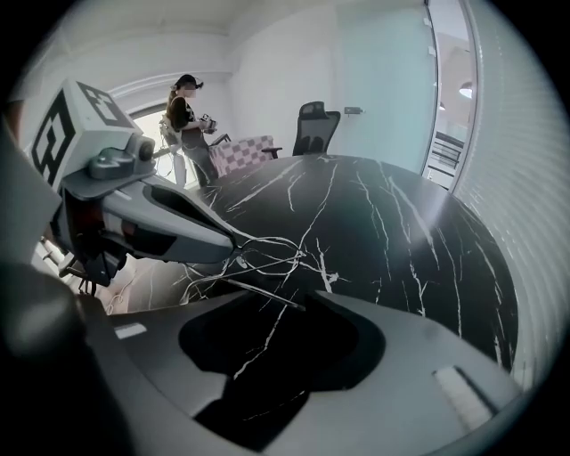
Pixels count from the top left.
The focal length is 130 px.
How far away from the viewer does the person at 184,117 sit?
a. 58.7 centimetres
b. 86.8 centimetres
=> b
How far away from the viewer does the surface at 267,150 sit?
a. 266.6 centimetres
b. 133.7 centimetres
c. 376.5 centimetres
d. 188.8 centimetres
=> b
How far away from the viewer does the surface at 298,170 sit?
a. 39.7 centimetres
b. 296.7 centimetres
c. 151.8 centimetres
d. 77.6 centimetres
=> a
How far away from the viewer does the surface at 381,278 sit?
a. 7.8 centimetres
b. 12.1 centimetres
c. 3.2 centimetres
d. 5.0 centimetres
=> b
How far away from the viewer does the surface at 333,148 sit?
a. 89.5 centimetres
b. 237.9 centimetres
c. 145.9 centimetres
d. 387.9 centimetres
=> c
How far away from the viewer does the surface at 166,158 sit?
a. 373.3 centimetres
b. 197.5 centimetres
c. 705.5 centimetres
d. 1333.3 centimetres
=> b
